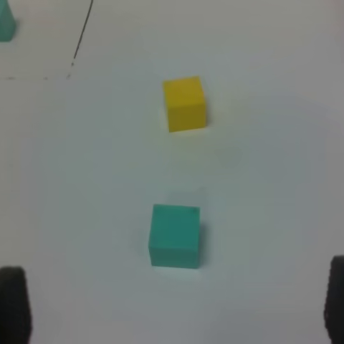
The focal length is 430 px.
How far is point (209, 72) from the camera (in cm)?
53.3
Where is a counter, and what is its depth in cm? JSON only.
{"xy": [279, 179], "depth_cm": 42.7}
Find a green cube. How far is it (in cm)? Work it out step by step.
Pixel: (175, 234)
Edges: (173, 266), (175, 205)
Span in pixels = √((175 - 173)² + (266 - 205)²) = 61 px
Actual span ≈ 5.2 cm
Distance from the camera = focal length · actual span / span in pixels = 430 · 5.2 / 61 = 36.7 cm
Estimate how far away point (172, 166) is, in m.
0.45
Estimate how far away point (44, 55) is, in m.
0.57
